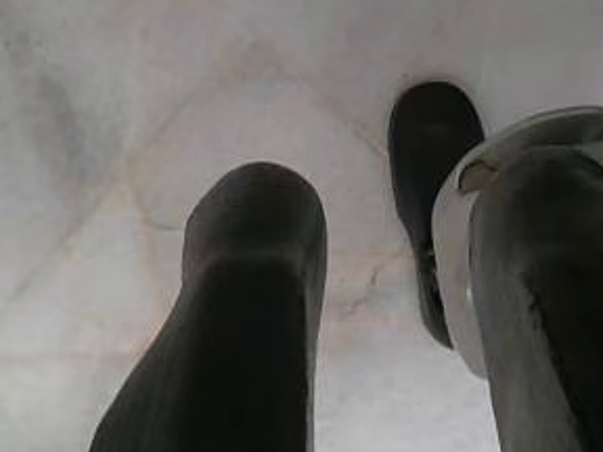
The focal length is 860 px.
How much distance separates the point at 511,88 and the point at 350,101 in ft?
0.367

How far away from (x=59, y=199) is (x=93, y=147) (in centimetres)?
4.5

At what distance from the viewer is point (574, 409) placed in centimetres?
6.5

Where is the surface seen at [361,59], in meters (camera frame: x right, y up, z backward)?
(0.041, 0.116, -0.585)

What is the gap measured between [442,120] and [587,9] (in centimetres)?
12.7

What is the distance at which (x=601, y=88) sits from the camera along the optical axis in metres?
0.578

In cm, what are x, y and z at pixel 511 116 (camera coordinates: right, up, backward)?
(14.5, 7.6, -58.2)

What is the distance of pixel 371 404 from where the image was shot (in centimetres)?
62.6

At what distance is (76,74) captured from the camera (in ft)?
1.964

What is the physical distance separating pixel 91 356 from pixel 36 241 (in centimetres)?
9.2

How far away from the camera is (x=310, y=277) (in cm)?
8.9

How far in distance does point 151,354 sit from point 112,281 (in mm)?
564

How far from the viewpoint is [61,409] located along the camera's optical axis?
2.108 feet

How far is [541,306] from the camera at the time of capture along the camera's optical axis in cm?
7.4

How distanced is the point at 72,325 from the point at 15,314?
4.2 cm

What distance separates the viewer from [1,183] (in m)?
0.615

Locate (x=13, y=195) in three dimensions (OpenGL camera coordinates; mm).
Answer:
(-204, 22, -616)

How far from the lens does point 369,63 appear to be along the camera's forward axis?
23.03 inches
